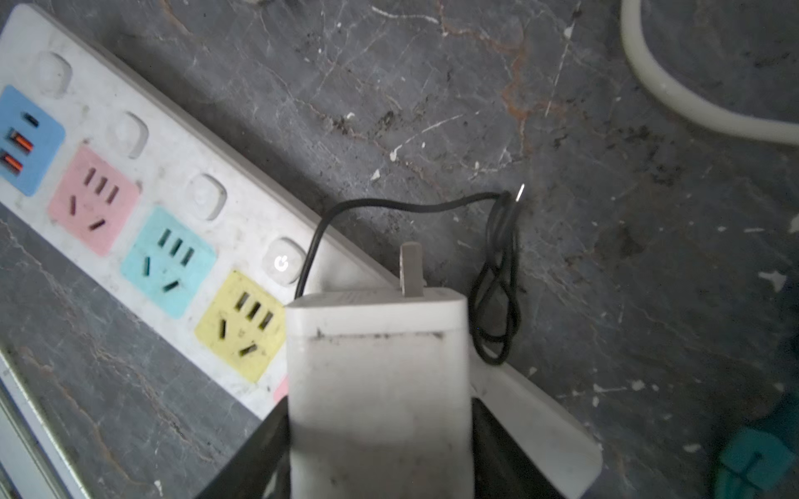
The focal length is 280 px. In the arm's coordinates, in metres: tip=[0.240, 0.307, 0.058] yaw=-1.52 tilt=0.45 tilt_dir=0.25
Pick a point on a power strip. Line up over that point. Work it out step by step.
Power strip: at (167, 217)
Where the gripper would land: (379, 408)
Gap right in the picture ≈ -0.090 m
Gap up in the picture ≈ 0.063 m
Picture right, in the arm's axes = (cos(yaw), sin(yaw)) = (cos(-1.52), sin(-1.52)) = (0.051, -0.999)
Picture up, in the arm's axes = (-sin(yaw), cos(yaw)) = (0.999, 0.051)
Move = gap right * picture right + gap up * picture up = -0.090 * (0.051, -0.999) + 0.063 * (0.999, 0.051) = (0.058, 0.093) m
Goal = tip + move = (0.240, 0.307) + (0.058, 0.093) = (0.298, 0.400) m
Length of the move = sqrt(0.058^2 + 0.093^2) = 0.110 m
Lined up already (within 0.02 m)? 0.110 >= 0.02, so no
